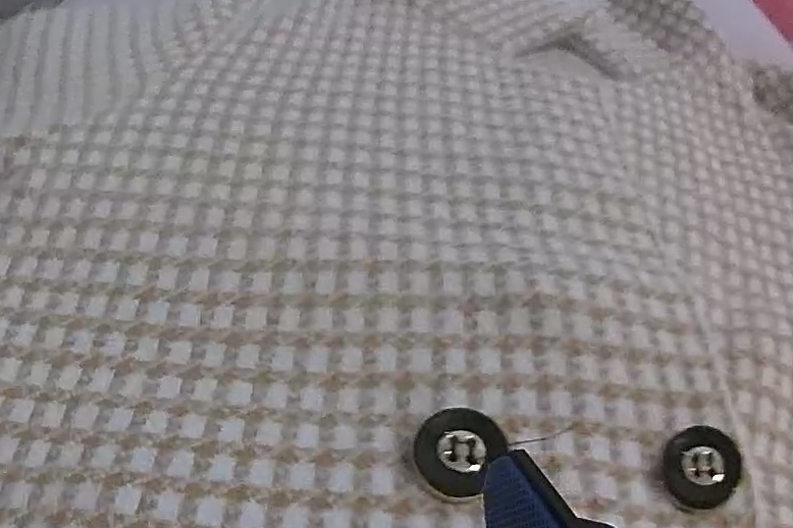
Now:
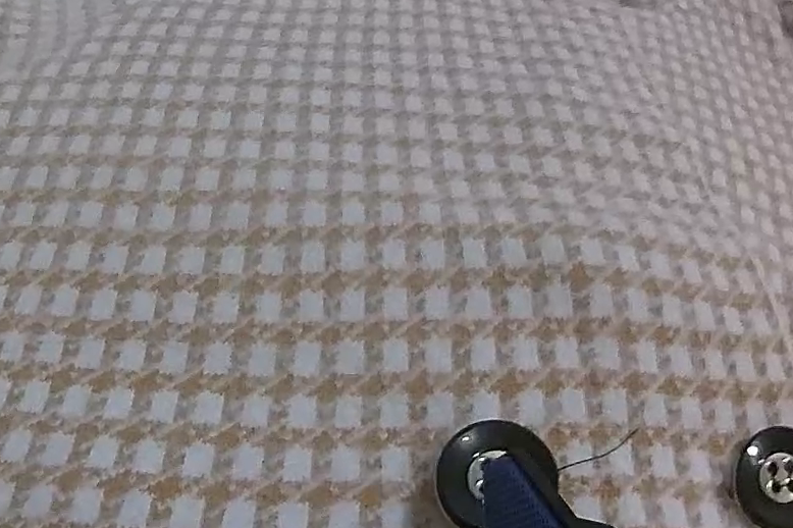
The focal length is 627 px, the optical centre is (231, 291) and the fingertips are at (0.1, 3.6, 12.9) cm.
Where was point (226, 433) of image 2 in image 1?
[253, 412]
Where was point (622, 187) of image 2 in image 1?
[581, 235]
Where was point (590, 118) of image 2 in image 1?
[560, 178]
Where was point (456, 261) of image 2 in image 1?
[437, 289]
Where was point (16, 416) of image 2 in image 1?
[85, 395]
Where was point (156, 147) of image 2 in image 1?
[201, 190]
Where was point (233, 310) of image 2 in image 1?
[261, 321]
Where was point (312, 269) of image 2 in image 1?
[324, 292]
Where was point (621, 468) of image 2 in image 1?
[563, 450]
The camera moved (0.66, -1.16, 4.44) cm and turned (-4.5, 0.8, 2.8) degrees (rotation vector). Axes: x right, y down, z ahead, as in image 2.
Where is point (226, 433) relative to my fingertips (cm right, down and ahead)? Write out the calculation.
In image 1: (253, 412)
Lens distortion: small
Corrected for the turn = (253, 412) rotated by (4.5, -0.8, -2.8) degrees = (249, 361)
Parallax in y = 361 − 433 = -72 px
Pixels from centre = 361 − 291 = 70 px
Depth = (focal length × move down − pixels from centre × move ahead) / parallax = (627 × (-1.16) − 70 × 4.44) / (-72) = (-727.32 − 310.8) / (-72) = -1038.12 / (-72) = 14.4 cm
Right of the camera = (x − centre x) × depth / focal length = (226 − 231) × 14.4 / 627 = -0.1 cm
Down from the camera = (y − centre y) × depth / focal length = (433 − 291) × 14.4 / 627 = 3.3 cm
From the fingertips = (right, down, depth) − fingertips = (-0.1, 3.3, 14.4) − (0.1, 3.6, 12.9) = (-0.2, -0.3, 1.5) cm
Would closing now pinch that exact spot? no
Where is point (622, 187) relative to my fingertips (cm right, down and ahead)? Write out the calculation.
In image 1: (581, 235)
Lens distortion: too large to triangulate
Depth ≈ 16.8 cm
Right of the camera ≈ 12.3 cm
Down from the camera ≈ -3.3 cm
From the fingertips = (right, down, depth) − fingertips = (12.3, -3.3, 16.8) − (0.1, 3.6, 12.9) = (12.2, -6.9, 3.9) cm
Would closing now pinch that exact spot? no
